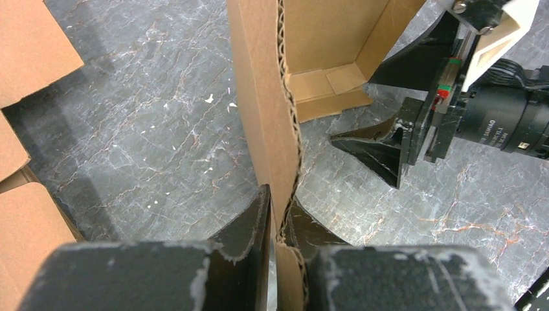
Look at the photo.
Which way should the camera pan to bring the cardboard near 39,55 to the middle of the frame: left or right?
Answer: Left.
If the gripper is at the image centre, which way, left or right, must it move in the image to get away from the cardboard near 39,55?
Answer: Right.
